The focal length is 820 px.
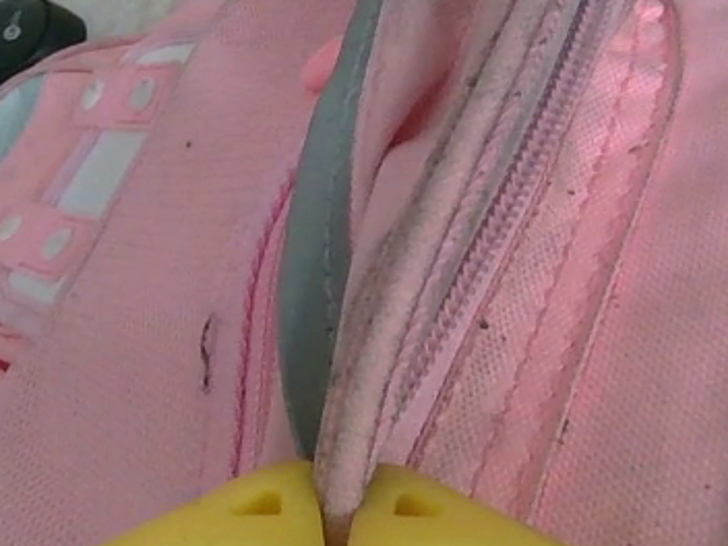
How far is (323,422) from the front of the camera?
0.092 m

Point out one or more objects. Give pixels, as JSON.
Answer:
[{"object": "backpack", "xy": [611, 247]}]

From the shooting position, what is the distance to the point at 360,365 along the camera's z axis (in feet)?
0.303

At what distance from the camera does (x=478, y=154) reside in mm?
106

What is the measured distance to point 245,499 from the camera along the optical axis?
0.083 meters

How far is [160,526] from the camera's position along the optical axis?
7.7cm
